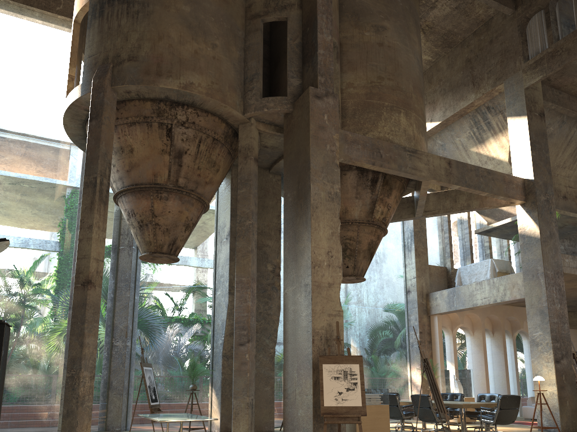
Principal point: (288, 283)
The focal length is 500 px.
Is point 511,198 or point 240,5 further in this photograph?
point 511,198

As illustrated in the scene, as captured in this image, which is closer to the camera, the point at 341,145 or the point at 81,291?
the point at 81,291

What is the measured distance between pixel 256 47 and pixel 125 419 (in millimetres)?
8902

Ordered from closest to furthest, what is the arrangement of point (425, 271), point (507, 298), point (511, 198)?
point (511, 198), point (507, 298), point (425, 271)

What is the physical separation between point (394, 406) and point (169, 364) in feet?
114

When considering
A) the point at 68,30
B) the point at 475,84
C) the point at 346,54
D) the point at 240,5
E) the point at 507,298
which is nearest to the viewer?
the point at 240,5

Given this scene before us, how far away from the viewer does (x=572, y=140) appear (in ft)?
51.5

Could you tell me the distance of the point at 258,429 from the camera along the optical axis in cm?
1150

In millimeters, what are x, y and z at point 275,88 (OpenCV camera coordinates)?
(-335, -4931, 12512)

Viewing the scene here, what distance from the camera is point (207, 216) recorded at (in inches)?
1999

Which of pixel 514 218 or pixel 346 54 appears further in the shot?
pixel 514 218

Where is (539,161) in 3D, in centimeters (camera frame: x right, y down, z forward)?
(650, -316, 1283)

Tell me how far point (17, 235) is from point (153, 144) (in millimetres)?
17750

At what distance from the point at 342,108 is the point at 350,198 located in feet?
6.67

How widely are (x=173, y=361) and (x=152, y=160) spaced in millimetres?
35858

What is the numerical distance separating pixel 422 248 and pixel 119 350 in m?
10.2

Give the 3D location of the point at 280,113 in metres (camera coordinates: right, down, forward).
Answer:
(-0.16, -3.41, 9.99)

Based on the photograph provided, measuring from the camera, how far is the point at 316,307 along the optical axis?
8320 millimetres

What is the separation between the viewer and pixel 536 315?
40.0 feet

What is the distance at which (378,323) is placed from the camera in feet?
191

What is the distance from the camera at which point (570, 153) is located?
16.0m

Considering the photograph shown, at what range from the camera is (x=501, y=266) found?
15.0 m

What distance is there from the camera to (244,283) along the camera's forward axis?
9.44 metres
